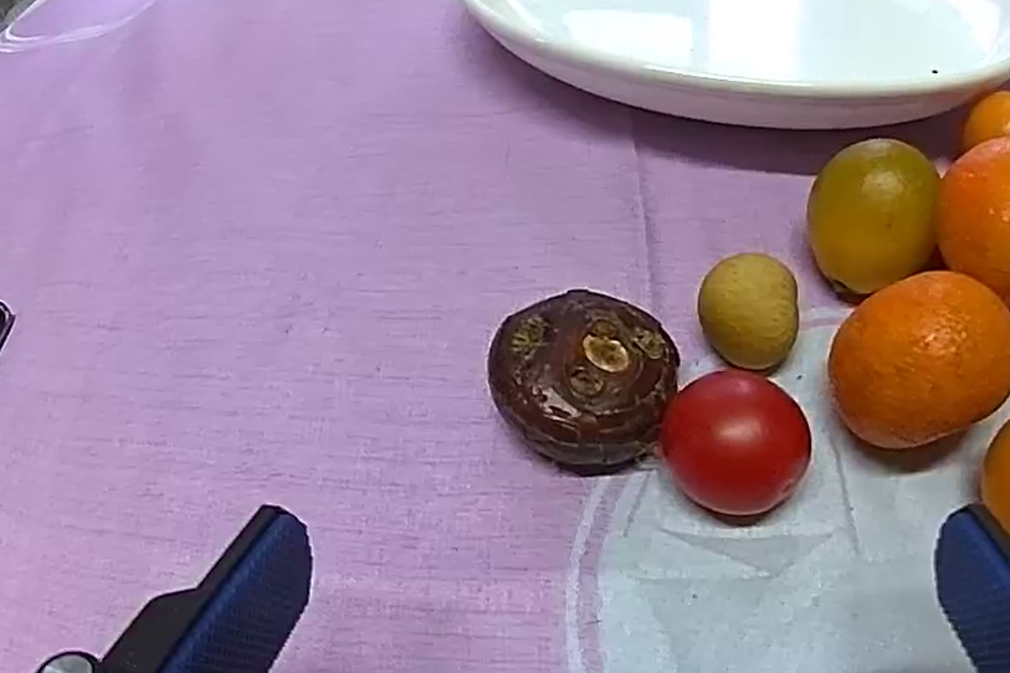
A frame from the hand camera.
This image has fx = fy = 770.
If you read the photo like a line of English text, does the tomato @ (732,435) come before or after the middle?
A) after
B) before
A

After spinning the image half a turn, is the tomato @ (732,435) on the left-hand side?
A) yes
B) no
A

